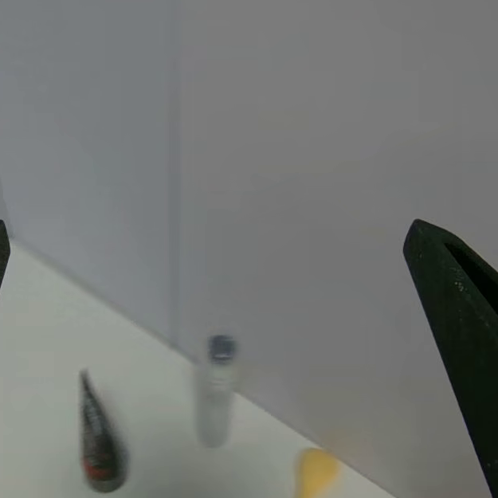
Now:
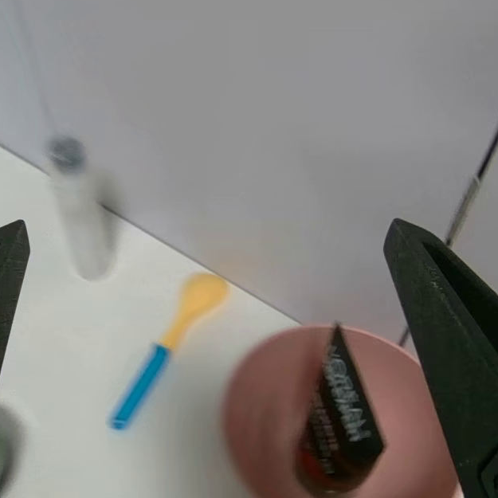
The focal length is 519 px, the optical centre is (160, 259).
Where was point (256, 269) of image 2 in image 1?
[370, 453]
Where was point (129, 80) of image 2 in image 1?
[275, 289]
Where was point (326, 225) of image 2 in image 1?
[454, 433]
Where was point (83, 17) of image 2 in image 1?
[242, 238]
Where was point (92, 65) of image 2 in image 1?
[238, 270]
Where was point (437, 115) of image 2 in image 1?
out of view
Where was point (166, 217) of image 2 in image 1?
[281, 394]
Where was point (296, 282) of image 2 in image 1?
[412, 471]
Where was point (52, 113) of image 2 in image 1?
[179, 292]
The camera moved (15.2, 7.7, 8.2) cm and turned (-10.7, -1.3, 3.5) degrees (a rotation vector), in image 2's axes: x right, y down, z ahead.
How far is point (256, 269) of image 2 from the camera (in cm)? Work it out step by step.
Match in image 1: (370, 453)
Lens distortion: small
Corrected for the turn = (370, 453) rotated by (10.7, 1.3, -3.5) degrees = (382, 337)
Parallax in x = 382 - 256 = 126 px
Pixels from centre = 382 - 160 = 222 px
Depth = (focal length * move right - pixels from centre * move ahead) / parallax = (519 * 15.2 - 222 * 8.2) / 126 = (7888.8 - 1820.4) / 126 = 6068.4 / 126 = 48.2 cm
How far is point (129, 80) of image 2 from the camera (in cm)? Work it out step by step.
Match in image 1: (275, 289)
Lens distortion: small
Corrected for the turn = (275, 289) rotated by (10.7, 1.3, -3.5) degrees = (287, 184)
Parallax in x = 287 - 129 = 158 px
Pixels from centre = 287 - 160 = 127 px
Depth = (focal length * move right - pixels from centre * move ahead) / parallax = (519 * 15.2 - 127 * 8.2) / 158 = (7888.8 - 1041.4) / 158 = 6847.4 / 158 = 43.3 cm
